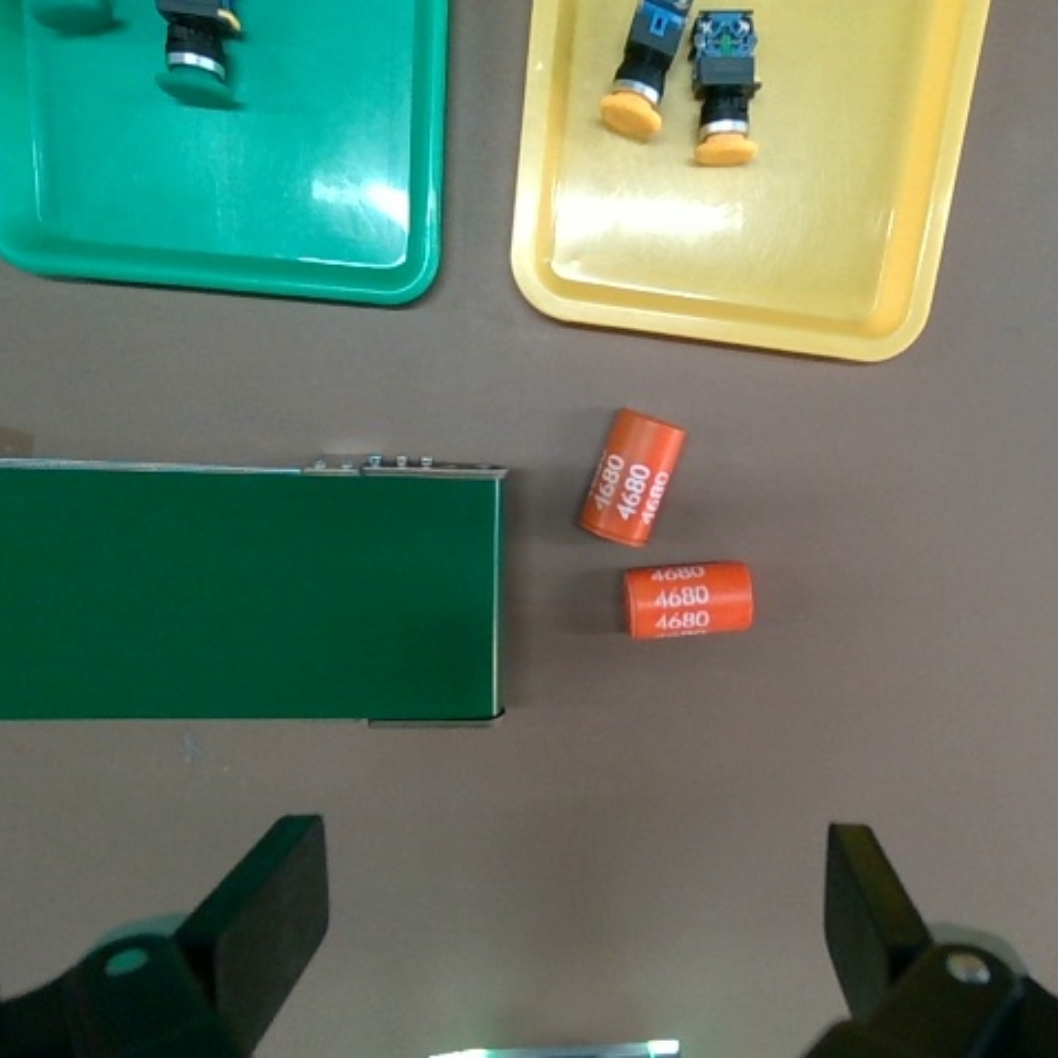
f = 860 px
Tell me the width of the orange cylinder @ 702,596 in the real world. [cm] Use a full sentence.
The orange cylinder @ 702,596 is approximately 4.6 cm in width.
Tell me the actual length of the orange cylinder @ 702,596. [cm] Use a full sentence.
The length of the orange cylinder @ 702,596 is about 8.5 cm.
Quick one: depth of the yellow tray @ 799,252? [cm] Use a full sentence.
From the look of it, the yellow tray @ 799,252 is 55.2 cm from the camera.
From where this photo was taken, how far away is the green tray @ 298,192? [cm] Use a full sentence.
In camera coordinates, the green tray @ 298,192 has a depth of 50.9 cm.
